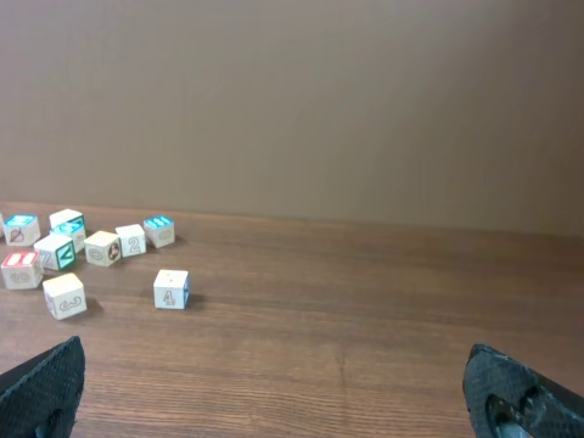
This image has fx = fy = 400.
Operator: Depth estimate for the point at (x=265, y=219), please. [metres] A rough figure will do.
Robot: 0.63 m.
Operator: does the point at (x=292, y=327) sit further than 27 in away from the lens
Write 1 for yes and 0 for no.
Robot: 0
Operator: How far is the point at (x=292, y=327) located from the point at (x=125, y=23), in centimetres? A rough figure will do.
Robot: 45 cm.
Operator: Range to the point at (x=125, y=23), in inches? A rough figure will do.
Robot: 20 in.
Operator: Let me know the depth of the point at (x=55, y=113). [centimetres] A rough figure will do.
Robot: 56 cm.
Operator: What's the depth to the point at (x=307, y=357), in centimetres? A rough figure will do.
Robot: 36 cm.
